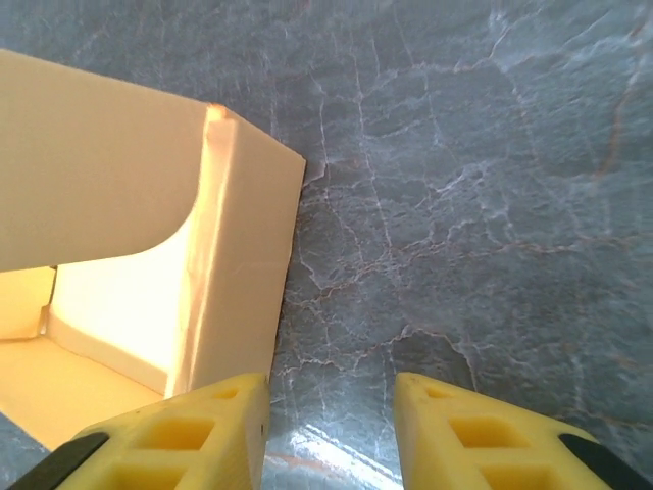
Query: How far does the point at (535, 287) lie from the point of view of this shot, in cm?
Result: It's roughly 10.0 cm from the lens.
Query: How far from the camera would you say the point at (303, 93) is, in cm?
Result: Its depth is about 14.0 cm.
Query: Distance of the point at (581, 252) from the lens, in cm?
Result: 9.5 cm, roughly.
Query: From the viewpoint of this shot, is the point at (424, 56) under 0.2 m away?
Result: yes
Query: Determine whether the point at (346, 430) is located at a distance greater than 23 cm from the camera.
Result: no
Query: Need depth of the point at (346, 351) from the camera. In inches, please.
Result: It's 4.9 in away.
